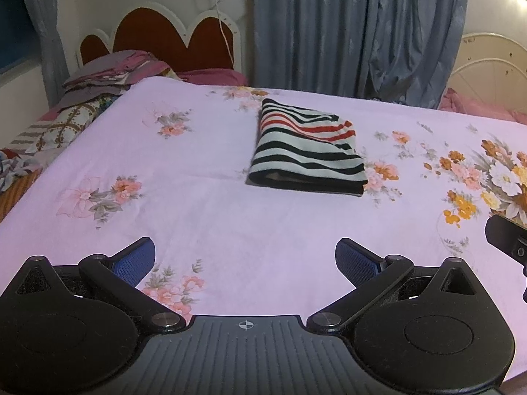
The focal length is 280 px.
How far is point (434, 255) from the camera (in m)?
0.389
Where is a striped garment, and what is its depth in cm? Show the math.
Location: (306, 147)
Opposite edges: (259, 140), (362, 160)
Size in the image = sqrt((362 - 259)^2 + (160 - 140)^2) = 105 px
Actual size ≈ 21.2 cm
Depth = focal length * actual size / size in the image = 280 * 21.2 / 105 = 56.5 cm
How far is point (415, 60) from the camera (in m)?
1.415
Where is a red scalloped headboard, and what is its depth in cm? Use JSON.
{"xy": [145, 28], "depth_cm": 172.8}
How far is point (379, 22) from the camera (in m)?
1.432
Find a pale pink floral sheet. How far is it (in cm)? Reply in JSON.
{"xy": [159, 169], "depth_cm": 58.8}
